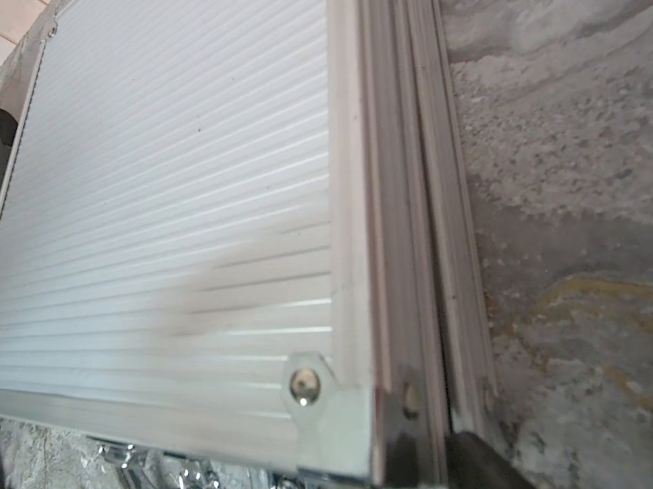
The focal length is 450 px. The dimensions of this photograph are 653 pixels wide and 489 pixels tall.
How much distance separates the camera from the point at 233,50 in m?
0.132

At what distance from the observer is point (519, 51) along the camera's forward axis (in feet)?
0.528

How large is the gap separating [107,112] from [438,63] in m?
0.125

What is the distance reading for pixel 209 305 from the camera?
11.0 centimetres

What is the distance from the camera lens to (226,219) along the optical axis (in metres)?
0.114

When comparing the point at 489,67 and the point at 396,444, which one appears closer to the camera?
the point at 396,444

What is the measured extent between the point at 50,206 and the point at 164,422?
117mm

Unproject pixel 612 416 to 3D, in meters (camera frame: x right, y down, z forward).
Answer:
(0.069, 0.039, 0.136)

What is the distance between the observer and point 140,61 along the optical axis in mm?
163

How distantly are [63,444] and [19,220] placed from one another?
0.144 m

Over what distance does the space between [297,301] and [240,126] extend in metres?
0.050

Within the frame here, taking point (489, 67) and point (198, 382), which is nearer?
point (198, 382)

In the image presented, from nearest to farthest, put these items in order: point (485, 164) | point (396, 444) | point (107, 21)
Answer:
point (396, 444)
point (485, 164)
point (107, 21)

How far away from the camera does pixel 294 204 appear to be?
10.4cm

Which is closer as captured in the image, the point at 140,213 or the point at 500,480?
the point at 500,480

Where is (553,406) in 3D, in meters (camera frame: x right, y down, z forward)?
(0.058, 0.040, 0.142)

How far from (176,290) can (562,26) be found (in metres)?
0.141

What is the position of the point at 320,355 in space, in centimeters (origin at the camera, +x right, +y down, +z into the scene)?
(-0.2, 2.0, 9.3)

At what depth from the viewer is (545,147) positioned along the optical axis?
0.153m

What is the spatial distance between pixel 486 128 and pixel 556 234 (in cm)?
3.8

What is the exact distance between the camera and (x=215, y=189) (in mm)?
119

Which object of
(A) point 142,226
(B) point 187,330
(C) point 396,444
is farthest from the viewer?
(A) point 142,226

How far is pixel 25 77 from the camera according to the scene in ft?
1.368
